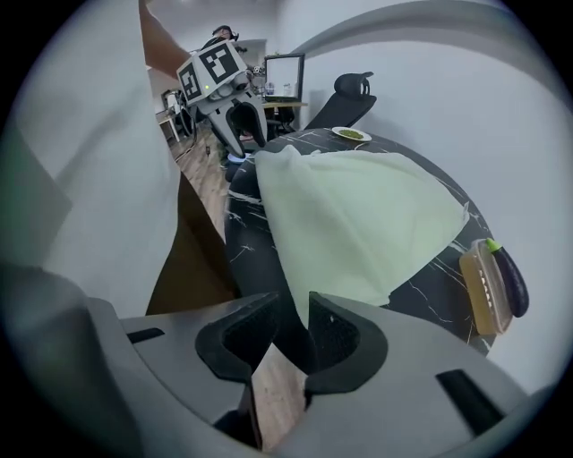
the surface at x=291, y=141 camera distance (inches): 14.5
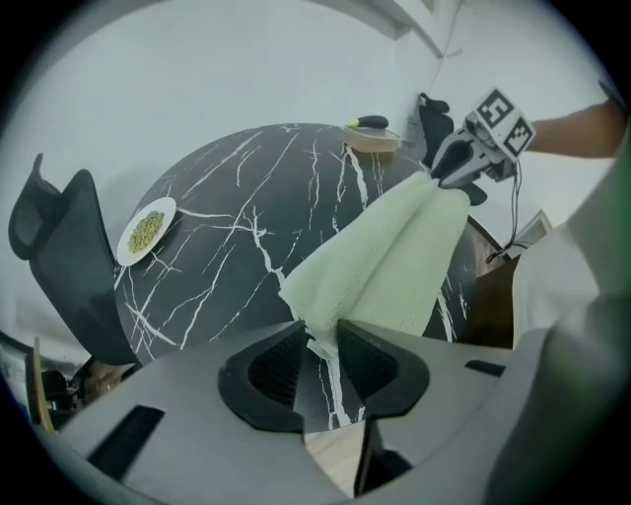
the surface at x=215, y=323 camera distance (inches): 5.0
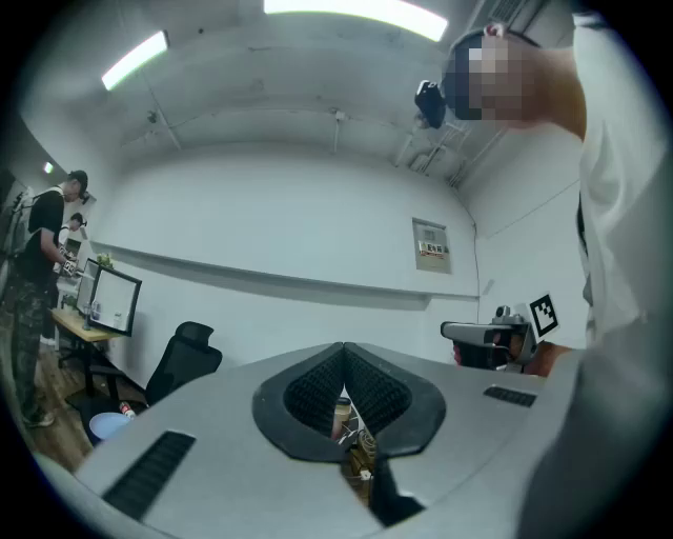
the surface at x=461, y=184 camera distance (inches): 67.2
